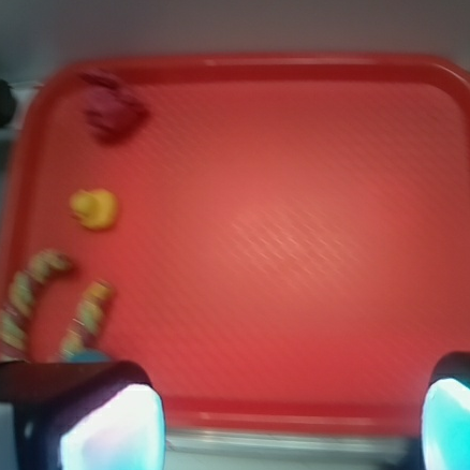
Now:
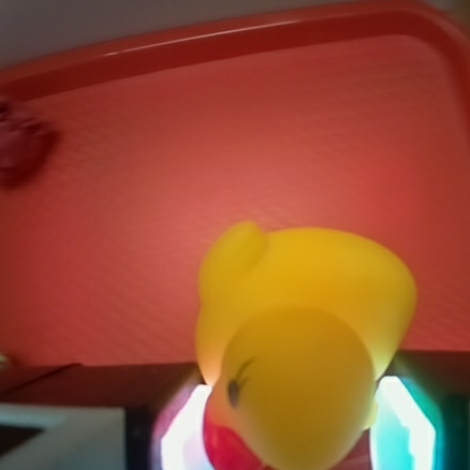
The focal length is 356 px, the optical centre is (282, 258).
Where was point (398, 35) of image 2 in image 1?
[427, 85]
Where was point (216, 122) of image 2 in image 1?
[267, 127]
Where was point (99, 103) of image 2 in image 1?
[184, 97]
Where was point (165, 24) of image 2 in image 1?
[246, 47]
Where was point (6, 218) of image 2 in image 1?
[96, 165]
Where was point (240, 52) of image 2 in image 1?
[298, 78]
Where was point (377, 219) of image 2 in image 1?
[376, 225]
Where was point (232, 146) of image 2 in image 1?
[274, 147]
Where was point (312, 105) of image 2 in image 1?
[344, 127]
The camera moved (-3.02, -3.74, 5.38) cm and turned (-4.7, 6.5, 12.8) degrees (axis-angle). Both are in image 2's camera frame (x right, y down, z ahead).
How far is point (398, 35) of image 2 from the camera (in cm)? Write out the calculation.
Same point in image 1: (427, 85)
Lens distortion: too large to triangulate
Estimated depth ≈ 24.9 cm
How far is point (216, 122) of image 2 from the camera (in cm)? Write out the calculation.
Same point in image 1: (267, 127)
Lens distortion: small
Without the rotation = (267, 127) rotated by (4.7, -6.5, -12.8) degrees = (192, 102)
Disparity in x = 192 − 216 = -24 px
Pixels from centre = 192 − 282 = -90 px
Depth = (focal length × move right − pixels from centre × move ahead) / disparity = (356 × (-3.02) − (-90) × 5.38) / (-24) = (-1075.12 − (-484.2)) / (-24) = -590.92 / (-24) = 24.6 cm
